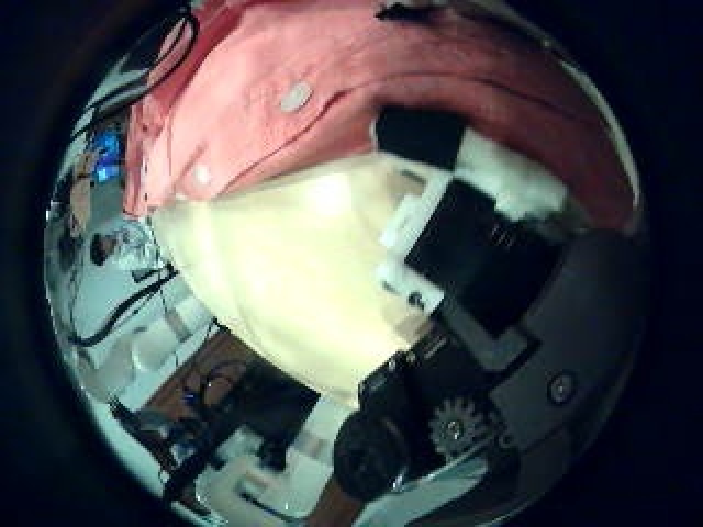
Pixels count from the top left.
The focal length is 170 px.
Compute the depth difference, the spot at pixel (337, 354) minus the spot at pixel (396, 330).
Answer:
47 mm
how far is it the spot at pixel (396, 330) to the spot at pixel (337, 354)
Answer:
78 mm
Estimate the camera's range to the spot at pixel (282, 301).
Answer:
139 mm
